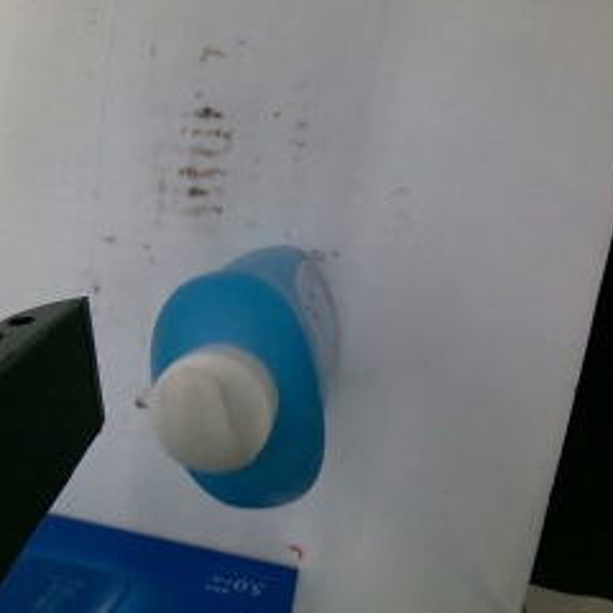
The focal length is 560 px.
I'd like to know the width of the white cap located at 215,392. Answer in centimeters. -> 3.2 centimeters
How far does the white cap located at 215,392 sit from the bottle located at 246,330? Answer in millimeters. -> 31 millimeters
